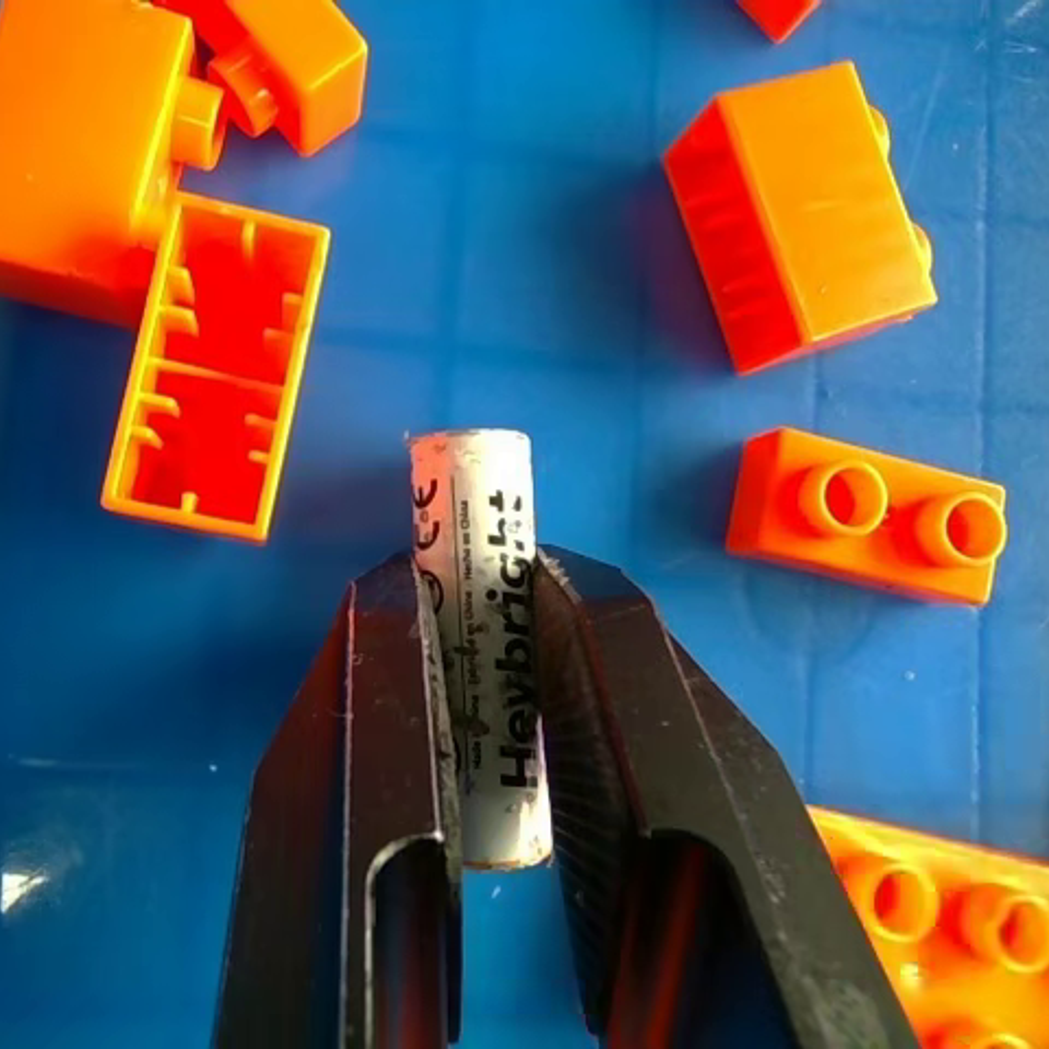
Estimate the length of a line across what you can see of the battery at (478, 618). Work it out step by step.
Physical span ~ 4.9 cm
Endpoints: (468, 432), (492, 868)
Span in pixels = sqrt((492 - 468)**2 + (868 - 432)**2) = 437 px
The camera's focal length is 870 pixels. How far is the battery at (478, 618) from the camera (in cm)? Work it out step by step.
Distance from the camera = focal length * physical span / span in pixels = 870 * 4.9 / 437 = 9.8 cm
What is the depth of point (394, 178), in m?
0.122
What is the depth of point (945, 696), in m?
0.125
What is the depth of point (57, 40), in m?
0.098
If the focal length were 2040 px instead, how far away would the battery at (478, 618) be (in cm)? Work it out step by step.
Distance from the camera = focal length * physical span / span in pixels = 2040 * 4.9 / 437 = 22.9 cm
